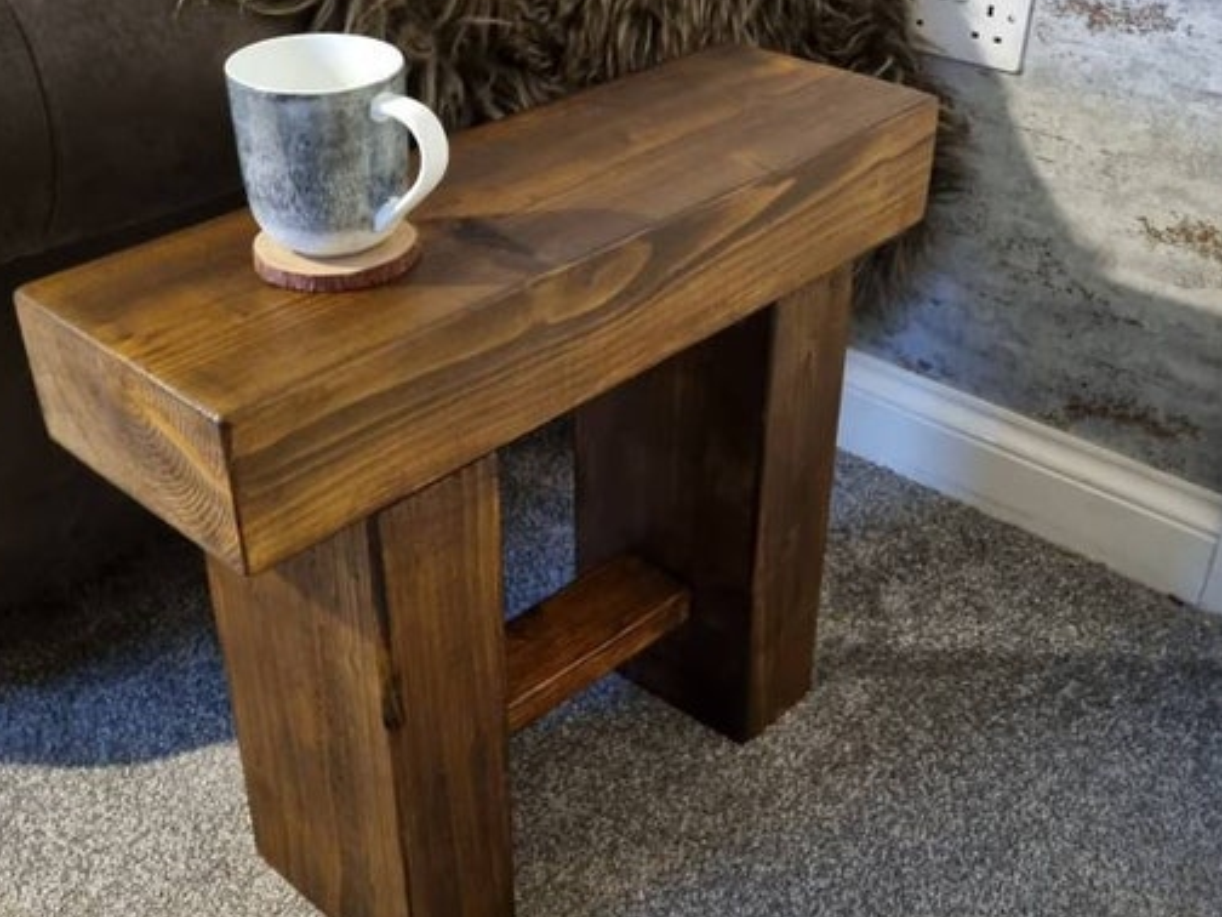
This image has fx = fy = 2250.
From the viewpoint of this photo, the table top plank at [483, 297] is 1133 mm away.
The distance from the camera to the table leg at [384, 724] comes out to 1227 mm.
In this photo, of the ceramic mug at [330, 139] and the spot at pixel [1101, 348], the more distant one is the spot at pixel [1101, 348].
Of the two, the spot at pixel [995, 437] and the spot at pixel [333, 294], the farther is the spot at pixel [995, 437].
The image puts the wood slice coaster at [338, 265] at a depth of 1145 mm.
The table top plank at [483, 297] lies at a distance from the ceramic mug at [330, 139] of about 108 mm.
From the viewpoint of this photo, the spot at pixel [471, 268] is 1162 mm away.
